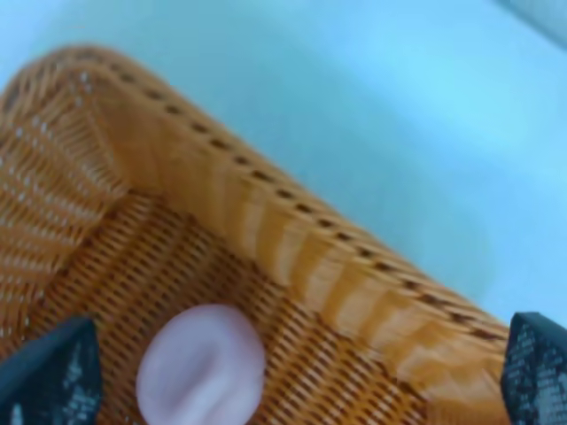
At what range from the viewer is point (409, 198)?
31.9cm

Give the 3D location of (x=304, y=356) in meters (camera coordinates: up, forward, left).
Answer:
(-0.081, 0.305, -0.011)

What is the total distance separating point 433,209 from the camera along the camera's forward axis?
31.9cm

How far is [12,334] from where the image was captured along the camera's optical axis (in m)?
0.300

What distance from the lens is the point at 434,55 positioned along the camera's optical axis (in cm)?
32.9

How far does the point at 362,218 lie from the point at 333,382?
0.310 ft

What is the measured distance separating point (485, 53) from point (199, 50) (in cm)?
17.3

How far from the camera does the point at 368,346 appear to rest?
0.300 m

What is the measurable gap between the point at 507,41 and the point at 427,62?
0.166 feet

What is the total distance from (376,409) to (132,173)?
0.188 metres

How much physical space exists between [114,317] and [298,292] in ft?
0.344

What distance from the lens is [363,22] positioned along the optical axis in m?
0.331

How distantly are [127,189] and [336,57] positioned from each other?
147 mm

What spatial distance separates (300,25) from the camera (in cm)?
33.0

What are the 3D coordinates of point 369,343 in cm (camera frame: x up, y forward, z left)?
(-7.0, 29.2, -4.6)

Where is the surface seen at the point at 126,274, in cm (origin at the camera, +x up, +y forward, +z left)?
(-3.5, 30.9, 9.1)

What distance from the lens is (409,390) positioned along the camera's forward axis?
0.994 feet

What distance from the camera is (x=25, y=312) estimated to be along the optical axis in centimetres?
30.2
